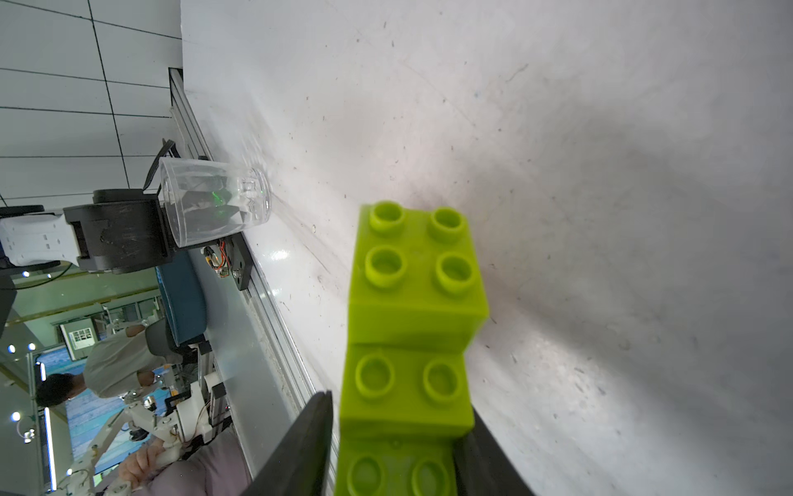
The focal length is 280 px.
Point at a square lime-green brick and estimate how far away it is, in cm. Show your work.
Location: (392, 467)
Edges: (337, 466), (453, 466)
Size in pixels = 453 - 337 = 116 px
True size: about 2.9 cm
Distance = focal length * true size / size in pixels = 280 * 2.9 / 116 = 7.0 cm
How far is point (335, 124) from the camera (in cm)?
17.5
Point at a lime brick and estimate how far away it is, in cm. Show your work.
Location: (406, 397)
Edges: (342, 390), (468, 395)
Size in pixels = sqrt((468 - 342)^2 + (395 - 390)^2) = 126 px
True size: about 3.1 cm
Distance = focal length * true size / size in pixels = 280 * 3.1 / 126 = 6.9 cm
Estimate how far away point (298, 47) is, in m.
0.190
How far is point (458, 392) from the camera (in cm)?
6.7
